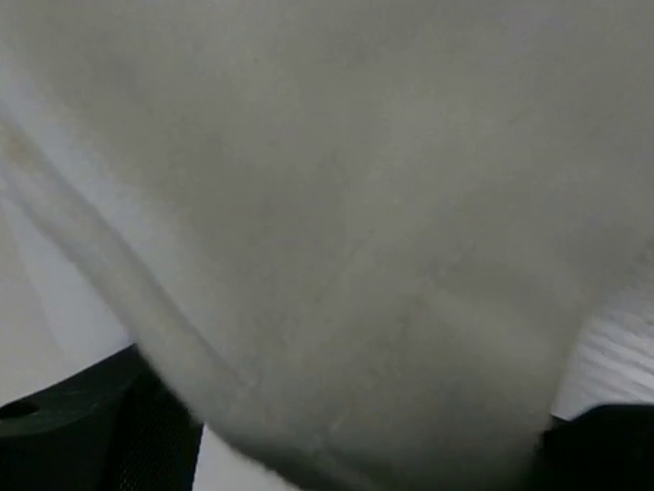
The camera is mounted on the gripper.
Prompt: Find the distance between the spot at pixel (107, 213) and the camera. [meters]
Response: 0.169

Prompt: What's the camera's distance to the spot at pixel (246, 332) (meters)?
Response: 0.150

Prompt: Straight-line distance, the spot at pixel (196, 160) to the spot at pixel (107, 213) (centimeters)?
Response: 3.4

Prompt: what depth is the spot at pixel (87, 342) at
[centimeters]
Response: 21.0

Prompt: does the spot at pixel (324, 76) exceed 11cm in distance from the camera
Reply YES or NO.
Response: YES

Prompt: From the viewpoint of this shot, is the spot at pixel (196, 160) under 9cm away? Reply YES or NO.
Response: NO

